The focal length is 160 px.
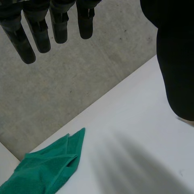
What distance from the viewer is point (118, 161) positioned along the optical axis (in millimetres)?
286

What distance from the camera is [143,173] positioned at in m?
0.234

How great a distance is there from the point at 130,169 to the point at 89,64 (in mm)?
500

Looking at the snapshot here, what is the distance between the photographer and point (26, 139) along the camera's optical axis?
66.6 cm

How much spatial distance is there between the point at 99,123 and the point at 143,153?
21.8cm

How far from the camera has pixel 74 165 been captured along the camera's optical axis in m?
0.348

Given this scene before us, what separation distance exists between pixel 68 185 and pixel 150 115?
0.734 feet

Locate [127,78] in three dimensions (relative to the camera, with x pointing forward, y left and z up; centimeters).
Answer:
(69.9, -13.0, 8.2)

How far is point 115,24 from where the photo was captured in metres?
0.673

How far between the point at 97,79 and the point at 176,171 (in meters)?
0.527

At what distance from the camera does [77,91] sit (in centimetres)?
68.4

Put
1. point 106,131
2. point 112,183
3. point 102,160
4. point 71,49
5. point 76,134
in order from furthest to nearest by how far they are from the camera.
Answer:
point 71,49 → point 76,134 → point 106,131 → point 102,160 → point 112,183

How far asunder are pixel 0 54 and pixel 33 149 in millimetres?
413

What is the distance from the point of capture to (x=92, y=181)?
0.929 ft

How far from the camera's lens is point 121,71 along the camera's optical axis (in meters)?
0.714

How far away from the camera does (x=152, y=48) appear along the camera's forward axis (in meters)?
0.729

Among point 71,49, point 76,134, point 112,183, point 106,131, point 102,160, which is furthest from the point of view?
point 71,49

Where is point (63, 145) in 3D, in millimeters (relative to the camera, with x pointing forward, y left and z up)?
(464, 98, -143)

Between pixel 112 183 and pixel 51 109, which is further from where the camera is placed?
pixel 51 109

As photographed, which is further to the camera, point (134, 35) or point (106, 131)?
point (134, 35)

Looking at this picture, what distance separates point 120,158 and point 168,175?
9.6 cm

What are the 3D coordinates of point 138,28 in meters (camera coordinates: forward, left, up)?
(0.698, -0.180, 0.299)
